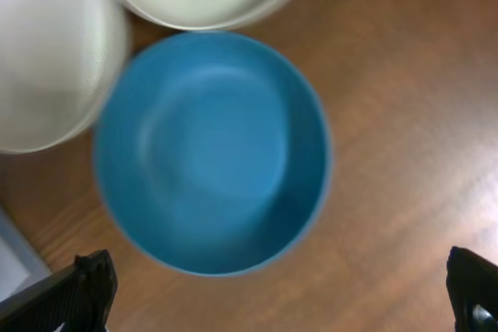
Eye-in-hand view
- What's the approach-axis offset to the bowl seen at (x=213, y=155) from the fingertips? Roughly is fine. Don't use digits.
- Twenty-one centimetres.
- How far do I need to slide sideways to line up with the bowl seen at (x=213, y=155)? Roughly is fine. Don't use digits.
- Six centimetres left.
